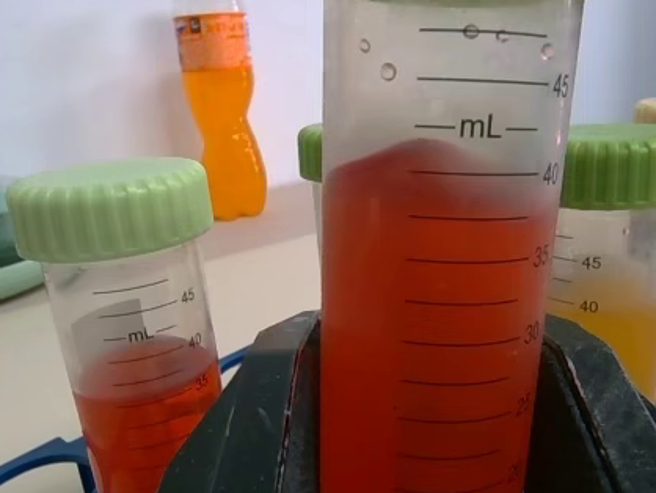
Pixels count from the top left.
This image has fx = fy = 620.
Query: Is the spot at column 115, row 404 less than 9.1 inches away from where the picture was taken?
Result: yep
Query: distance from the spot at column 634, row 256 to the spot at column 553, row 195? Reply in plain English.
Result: The estimated distance from the spot at column 553, row 195 to the spot at column 634, row 256 is 2.2 inches.
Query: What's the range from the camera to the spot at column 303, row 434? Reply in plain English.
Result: In this image, the depth of the spot at column 303, row 434 is roughly 3.1 inches.
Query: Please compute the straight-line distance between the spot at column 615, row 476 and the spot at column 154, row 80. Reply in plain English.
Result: Straight-line distance, the spot at column 615, row 476 to the spot at column 154, row 80: 23.6 inches.
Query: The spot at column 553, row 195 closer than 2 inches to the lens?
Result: nope
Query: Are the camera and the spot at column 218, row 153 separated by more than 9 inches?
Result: yep
